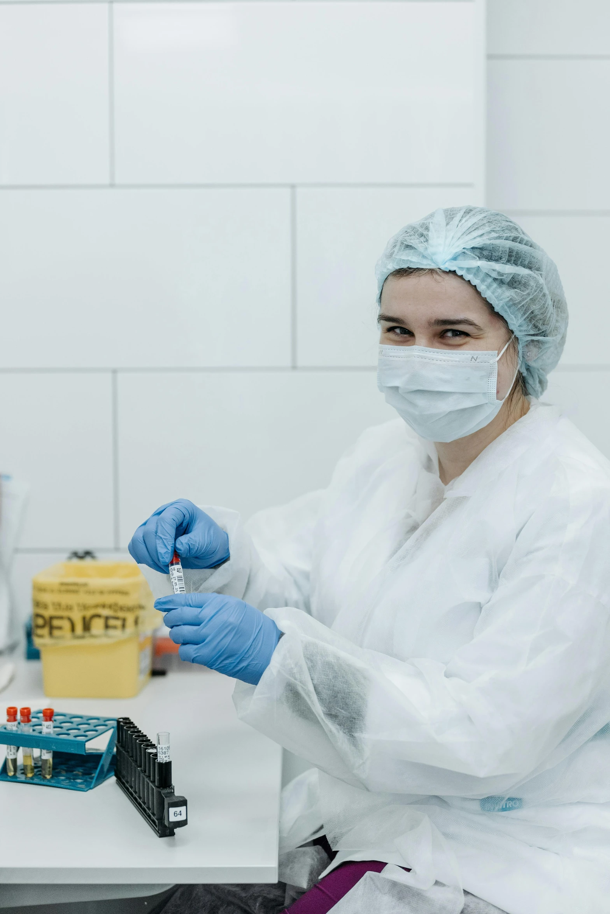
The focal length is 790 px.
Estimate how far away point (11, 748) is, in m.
1.058
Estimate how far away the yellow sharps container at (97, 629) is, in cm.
137.0
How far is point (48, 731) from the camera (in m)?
1.052
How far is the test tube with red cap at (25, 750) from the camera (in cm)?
105.9
